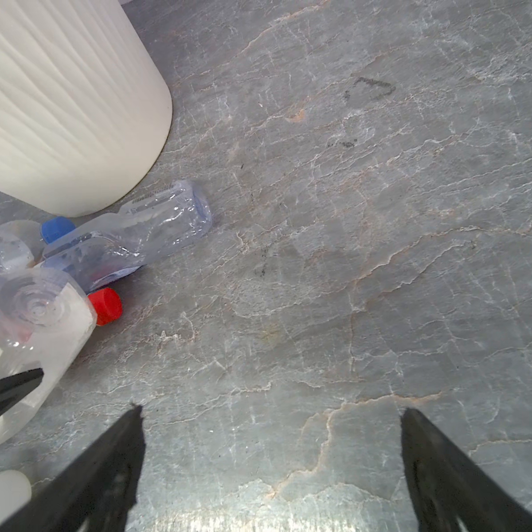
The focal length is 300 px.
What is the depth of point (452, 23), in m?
0.302
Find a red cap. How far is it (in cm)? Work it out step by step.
Pixel: (105, 300)
Opposite edges: (101, 289), (111, 321)
Apparent size = √((111 − 101)² + (321 − 289)²) = 34 px
Physical size ≈ 2.9 cm
Distance = focal length × physical size / apparent size = 300 × 2.9 / 34 = 25.6 cm
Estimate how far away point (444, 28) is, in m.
0.303
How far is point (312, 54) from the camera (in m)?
0.340
